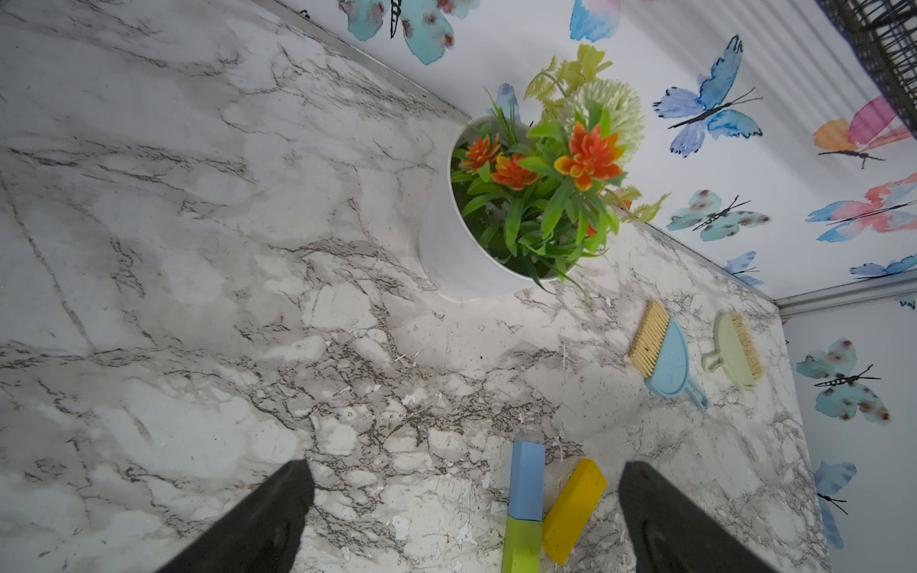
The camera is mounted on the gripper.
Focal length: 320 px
<question>Is the blue block located at [527, 474] positioned to the left or right of the gripper in this frame?</question>
<answer>Right</answer>
<question>Does the end effector need a leftward or rightward shift to align with the yellow block located at [568, 516]?</question>
<answer>Right</answer>
<question>Wrist camera view: which way, up or down, to aim the gripper at the yellow block located at [568, 516]?</question>
<answer>Down</answer>
<question>How far up or down in the gripper frame must the TCP shift to be aligned with the blue block located at [527, 474] (inches)?</question>
<answer>Down 8 in</answer>
